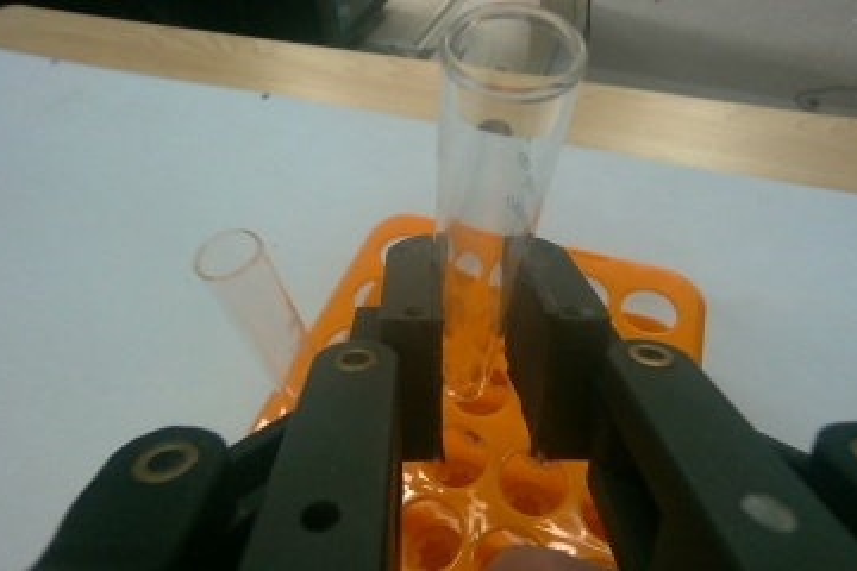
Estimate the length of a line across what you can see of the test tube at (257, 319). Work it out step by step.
Real size ≈ 1.4 cm
Endpoints: (238, 330), (291, 301)
Size in the image = √((291 − 238)² + (330 − 301)²) = 60 px
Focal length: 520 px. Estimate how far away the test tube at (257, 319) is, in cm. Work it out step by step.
Depth = focal length × real size / size in the image = 520 × 1.4 / 60 = 12.1 cm
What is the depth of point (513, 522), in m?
0.137
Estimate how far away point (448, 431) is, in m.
0.153
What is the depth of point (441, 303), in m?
0.082
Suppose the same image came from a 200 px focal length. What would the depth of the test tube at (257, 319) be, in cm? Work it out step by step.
Depth = focal length × real size / size in the image = 200 × 1.4 / 60 = 4.7 cm
